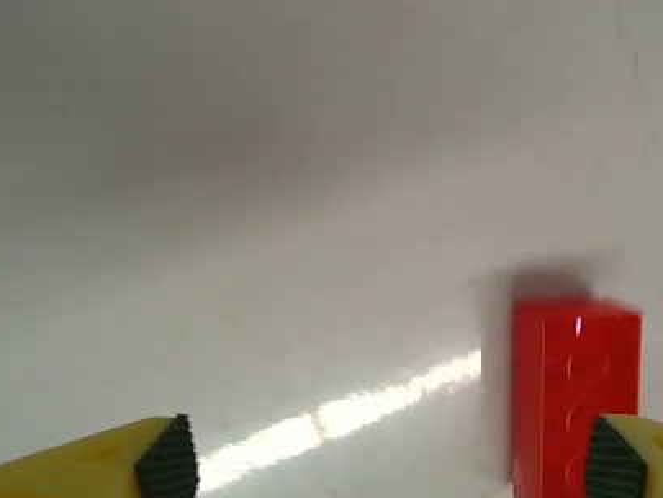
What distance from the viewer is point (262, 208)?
18.5cm

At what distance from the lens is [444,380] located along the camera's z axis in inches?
7.86

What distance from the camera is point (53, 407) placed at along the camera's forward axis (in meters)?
0.187

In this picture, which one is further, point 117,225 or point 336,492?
point 336,492

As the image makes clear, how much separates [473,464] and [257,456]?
0.222ft

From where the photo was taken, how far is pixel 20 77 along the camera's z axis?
0.563ft

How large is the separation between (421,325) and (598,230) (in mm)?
64

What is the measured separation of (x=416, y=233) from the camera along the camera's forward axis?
0.191 metres

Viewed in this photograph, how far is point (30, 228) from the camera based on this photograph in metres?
0.178

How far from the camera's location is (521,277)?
0.647 feet

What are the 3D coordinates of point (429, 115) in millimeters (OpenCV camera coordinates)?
(29, -39, 186)

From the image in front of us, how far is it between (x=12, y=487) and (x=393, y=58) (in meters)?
0.144

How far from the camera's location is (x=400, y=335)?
0.641 feet

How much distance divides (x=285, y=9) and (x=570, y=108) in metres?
0.090

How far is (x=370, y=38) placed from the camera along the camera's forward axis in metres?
0.180

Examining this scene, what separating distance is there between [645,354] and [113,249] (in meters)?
0.169

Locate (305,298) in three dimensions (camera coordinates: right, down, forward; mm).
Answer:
(-7, 14, 190)

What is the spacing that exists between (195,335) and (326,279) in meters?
0.040

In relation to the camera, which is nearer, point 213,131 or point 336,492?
point 213,131

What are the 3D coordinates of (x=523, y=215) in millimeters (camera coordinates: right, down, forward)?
(59, -10, 194)
